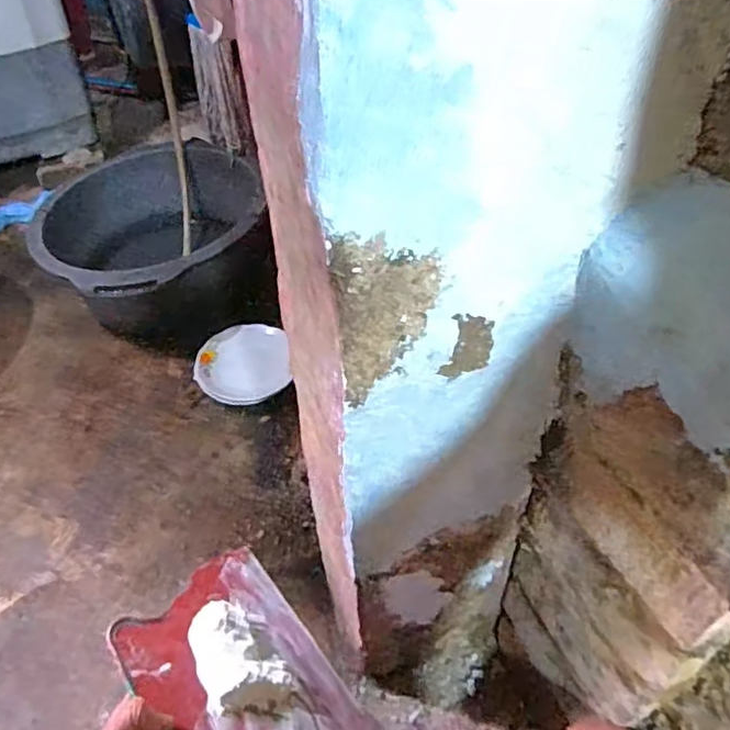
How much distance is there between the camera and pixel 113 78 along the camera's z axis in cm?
186.0

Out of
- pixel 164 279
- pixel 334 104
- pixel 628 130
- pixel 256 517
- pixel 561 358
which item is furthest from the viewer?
pixel 164 279

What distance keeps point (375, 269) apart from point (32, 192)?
1909 millimetres

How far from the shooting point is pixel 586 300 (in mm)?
446

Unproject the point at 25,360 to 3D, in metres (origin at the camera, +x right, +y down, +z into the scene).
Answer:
(-0.747, -0.011, 1.331)

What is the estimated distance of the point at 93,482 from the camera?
1.123 m

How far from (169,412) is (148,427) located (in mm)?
50

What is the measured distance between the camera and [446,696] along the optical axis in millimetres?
874

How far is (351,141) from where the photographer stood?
29.3cm

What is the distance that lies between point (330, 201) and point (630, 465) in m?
0.304

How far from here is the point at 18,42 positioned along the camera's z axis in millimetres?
1626

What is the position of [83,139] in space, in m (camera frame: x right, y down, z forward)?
(-0.891, -0.716, 1.869)

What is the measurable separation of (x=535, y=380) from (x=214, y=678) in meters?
0.322

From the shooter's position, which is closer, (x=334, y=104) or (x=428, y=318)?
(x=334, y=104)

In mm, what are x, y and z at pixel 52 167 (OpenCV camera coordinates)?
(-982, -622, 1848)

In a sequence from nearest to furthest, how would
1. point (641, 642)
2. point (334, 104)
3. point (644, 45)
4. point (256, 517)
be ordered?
point (334, 104), point (644, 45), point (641, 642), point (256, 517)

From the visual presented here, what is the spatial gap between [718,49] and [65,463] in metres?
1.141

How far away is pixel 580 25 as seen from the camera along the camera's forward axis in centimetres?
30.0

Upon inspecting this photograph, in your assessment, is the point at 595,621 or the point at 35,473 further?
the point at 35,473

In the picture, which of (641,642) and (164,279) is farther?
(164,279)

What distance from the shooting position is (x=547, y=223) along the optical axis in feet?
1.279

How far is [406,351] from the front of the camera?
417 millimetres

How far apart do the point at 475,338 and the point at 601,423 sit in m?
0.129
